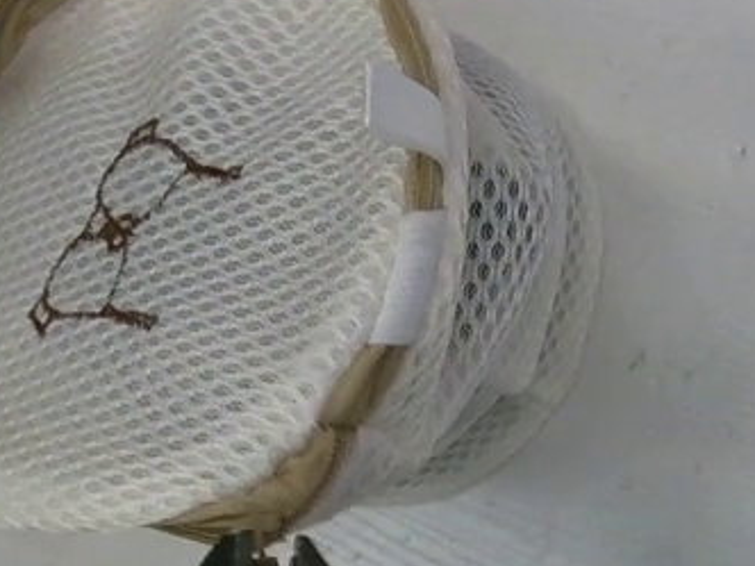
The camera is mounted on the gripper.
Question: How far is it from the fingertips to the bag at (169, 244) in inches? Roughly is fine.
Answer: ~3 in

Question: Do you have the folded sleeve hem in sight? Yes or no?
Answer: no

